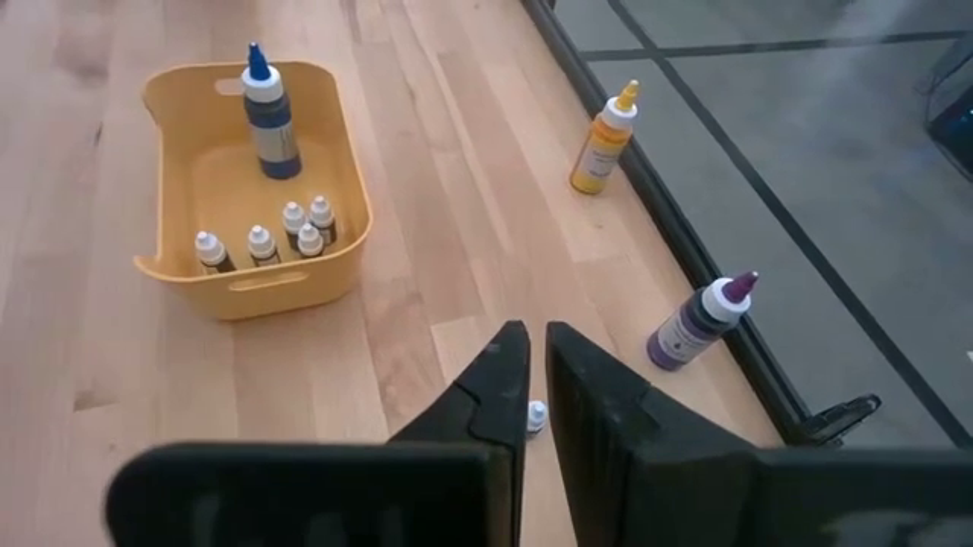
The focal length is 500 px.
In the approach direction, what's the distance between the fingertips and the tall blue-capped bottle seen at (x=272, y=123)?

It's 30.7 cm.

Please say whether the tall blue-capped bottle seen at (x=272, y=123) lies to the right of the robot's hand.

No

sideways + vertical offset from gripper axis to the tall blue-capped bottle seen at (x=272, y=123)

You'd move 17.7 cm left and 2.9 cm up.

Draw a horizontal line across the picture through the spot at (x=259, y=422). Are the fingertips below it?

No.

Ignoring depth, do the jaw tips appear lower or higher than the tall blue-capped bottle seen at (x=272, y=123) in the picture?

The jaw tips are lower in the picture.

